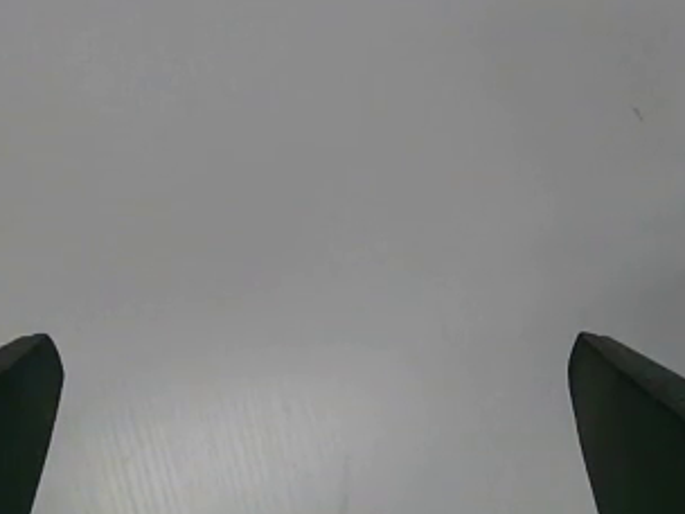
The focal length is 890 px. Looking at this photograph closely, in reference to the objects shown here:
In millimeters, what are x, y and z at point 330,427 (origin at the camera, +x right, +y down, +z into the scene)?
(-7, 92, 482)

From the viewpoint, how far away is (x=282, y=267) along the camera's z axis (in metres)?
0.492

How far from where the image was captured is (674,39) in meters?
0.669

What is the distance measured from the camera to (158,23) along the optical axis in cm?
49.3

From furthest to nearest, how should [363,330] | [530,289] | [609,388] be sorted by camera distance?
[530,289]
[363,330]
[609,388]

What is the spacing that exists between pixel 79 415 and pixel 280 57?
0.234m

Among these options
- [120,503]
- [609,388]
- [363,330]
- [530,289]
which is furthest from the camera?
[530,289]

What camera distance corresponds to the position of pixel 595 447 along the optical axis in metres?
0.138

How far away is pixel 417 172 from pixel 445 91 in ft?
0.202

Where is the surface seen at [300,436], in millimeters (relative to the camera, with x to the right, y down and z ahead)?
(-22, 96, 474)

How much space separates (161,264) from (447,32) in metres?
0.250

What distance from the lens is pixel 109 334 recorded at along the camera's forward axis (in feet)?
1.458

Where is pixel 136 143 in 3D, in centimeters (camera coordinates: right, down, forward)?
(-11.1, -6.1, 47.3)

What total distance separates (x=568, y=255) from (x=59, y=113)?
0.326 meters

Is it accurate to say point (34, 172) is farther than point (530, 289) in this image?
No

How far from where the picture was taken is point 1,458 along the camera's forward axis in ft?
0.402

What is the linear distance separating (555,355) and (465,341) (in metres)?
0.066

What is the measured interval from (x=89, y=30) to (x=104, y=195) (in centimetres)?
9.3

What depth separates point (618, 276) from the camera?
591 mm

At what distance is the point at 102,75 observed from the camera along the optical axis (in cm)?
47.3

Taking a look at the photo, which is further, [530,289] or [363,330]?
[530,289]

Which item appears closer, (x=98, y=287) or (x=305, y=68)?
(x=98, y=287)

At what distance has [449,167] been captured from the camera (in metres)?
0.553
